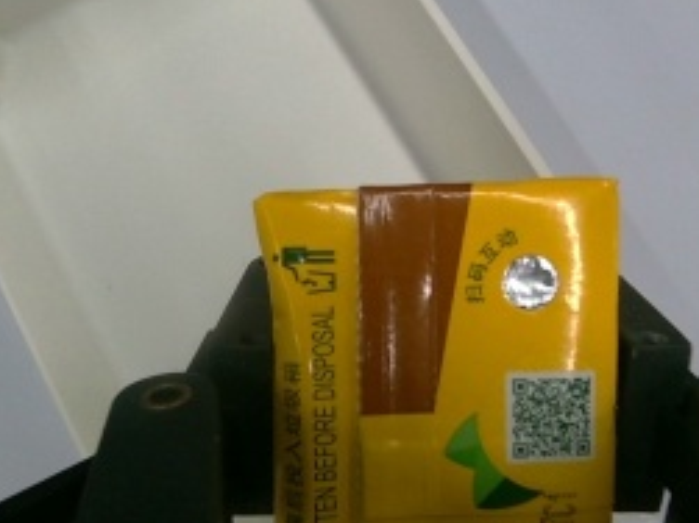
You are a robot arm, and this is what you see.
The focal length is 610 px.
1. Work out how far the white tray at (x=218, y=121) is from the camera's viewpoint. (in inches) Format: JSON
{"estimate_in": 11.8}
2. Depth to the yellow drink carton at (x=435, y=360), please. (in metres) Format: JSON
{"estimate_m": 0.073}
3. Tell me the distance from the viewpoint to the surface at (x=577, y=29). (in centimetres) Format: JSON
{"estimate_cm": 29.9}
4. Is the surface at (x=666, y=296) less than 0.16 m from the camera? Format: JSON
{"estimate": false}
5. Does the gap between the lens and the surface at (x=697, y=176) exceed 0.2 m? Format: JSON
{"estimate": true}
